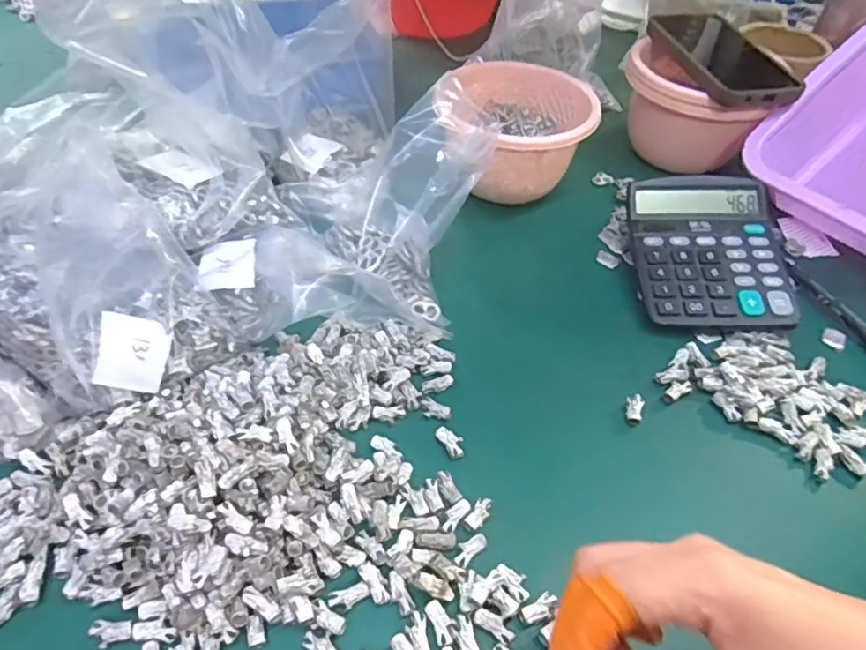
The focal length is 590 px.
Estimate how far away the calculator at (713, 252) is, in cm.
49.7
